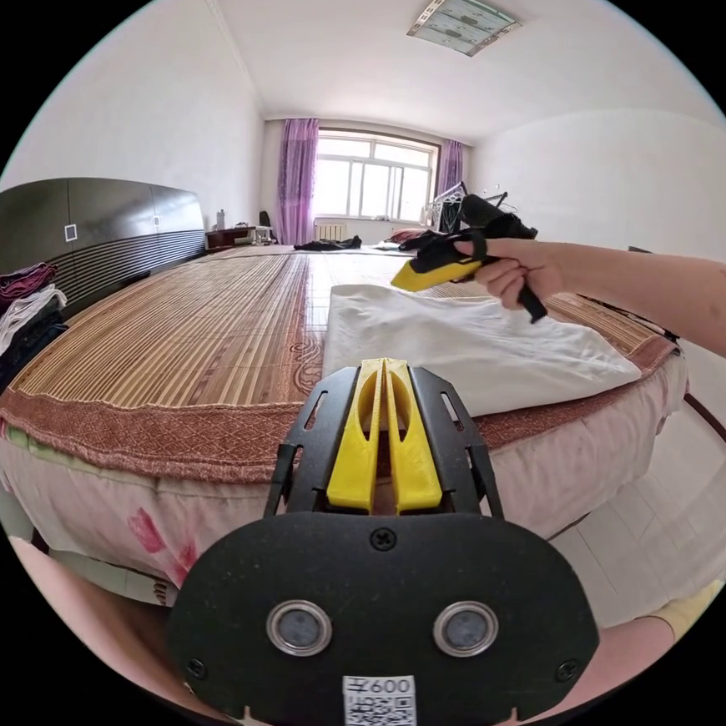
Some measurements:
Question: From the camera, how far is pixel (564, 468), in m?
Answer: 0.20 m or so.

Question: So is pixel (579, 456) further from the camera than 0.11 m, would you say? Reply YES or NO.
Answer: YES

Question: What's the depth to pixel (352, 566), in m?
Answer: It's 0.04 m away.

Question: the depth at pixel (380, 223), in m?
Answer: It's 5.14 m away.

